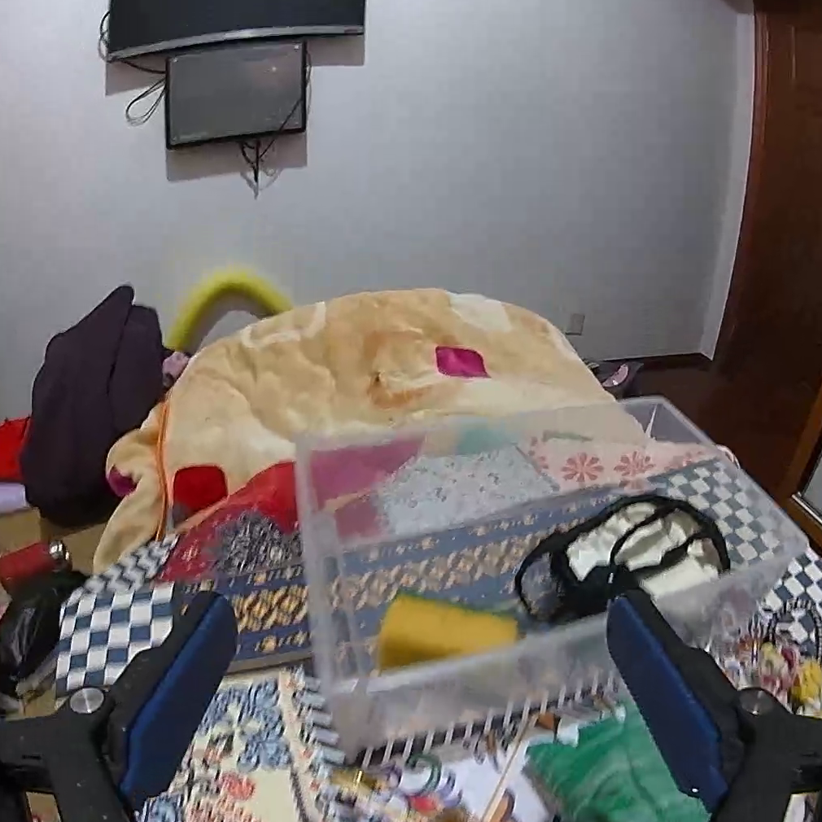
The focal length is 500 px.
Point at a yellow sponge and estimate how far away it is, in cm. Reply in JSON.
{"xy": [447, 640], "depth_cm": 21.9}
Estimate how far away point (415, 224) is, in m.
1.49
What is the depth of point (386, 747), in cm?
21.1
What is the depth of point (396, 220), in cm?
146.6
